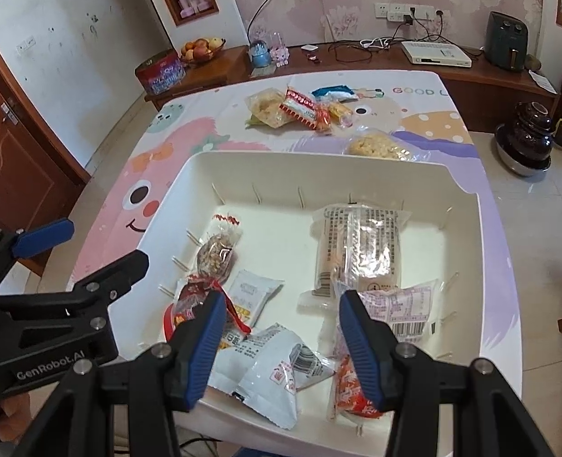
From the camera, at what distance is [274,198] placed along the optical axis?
0.342 m

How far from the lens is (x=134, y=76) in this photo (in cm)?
221.2

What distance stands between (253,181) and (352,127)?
0.194 metres

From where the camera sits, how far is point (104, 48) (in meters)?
1.758

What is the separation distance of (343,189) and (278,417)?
0.229m

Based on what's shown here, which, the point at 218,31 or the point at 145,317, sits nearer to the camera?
the point at 145,317

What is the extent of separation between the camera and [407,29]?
111.3cm

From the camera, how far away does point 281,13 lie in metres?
1.202

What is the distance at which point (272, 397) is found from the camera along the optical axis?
174 mm

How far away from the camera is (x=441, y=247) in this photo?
267 mm

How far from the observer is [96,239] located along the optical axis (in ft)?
1.383

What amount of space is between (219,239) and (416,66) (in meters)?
1.243

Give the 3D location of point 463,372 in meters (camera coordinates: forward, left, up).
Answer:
(0.065, -0.058, -0.046)

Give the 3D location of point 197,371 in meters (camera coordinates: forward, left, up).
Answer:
(0.079, 0.027, -0.046)

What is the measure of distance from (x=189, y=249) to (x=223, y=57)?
1.314 m

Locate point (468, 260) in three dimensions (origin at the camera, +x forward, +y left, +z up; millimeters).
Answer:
(196, -159, -28)

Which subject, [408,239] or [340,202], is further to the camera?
[340,202]

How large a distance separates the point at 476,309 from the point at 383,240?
0.110 metres

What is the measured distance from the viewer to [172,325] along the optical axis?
25.5cm

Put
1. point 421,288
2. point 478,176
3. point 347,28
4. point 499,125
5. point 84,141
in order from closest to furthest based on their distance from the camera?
point 421,288
point 478,176
point 499,125
point 347,28
point 84,141

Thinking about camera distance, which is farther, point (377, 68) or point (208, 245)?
point (377, 68)

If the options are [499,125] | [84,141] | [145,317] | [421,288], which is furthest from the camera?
[84,141]

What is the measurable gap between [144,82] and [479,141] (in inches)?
69.47
